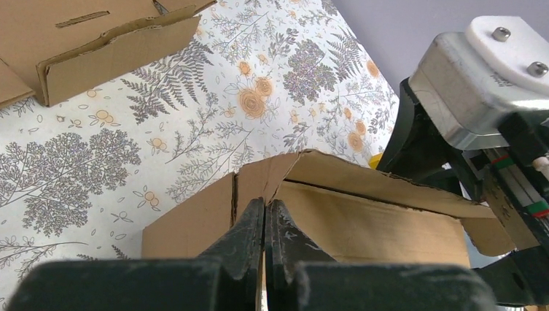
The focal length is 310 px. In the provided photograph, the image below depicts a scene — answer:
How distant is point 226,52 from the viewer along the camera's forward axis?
0.448 metres

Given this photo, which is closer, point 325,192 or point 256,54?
point 325,192

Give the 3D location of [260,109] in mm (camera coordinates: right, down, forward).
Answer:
(-20, -65, 453)

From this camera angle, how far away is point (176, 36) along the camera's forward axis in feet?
1.178

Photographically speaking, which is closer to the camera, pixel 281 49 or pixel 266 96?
pixel 266 96

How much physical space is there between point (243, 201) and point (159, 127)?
22.7cm

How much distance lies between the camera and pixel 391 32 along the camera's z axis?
67.1cm

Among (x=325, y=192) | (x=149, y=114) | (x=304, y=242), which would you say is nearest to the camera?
(x=304, y=242)

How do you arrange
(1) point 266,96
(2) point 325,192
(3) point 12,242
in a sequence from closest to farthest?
(2) point 325,192 < (3) point 12,242 < (1) point 266,96

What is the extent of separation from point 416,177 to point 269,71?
0.322 metres

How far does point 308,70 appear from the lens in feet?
1.803

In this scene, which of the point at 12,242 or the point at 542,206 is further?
the point at 12,242

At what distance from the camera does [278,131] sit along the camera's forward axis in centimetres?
46.1

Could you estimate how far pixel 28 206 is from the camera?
25.9 centimetres

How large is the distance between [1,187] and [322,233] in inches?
10.33

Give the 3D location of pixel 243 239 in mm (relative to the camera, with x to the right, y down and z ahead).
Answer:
(-9, 25, 91)

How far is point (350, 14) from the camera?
0.689 meters

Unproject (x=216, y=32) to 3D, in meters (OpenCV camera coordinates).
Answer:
(-0.082, -0.174, 0.450)

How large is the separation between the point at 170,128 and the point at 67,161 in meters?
0.110

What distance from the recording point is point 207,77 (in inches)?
16.31

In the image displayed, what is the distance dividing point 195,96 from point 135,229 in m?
0.176

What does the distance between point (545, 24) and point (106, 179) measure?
2.324 feet

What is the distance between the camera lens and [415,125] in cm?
18.7
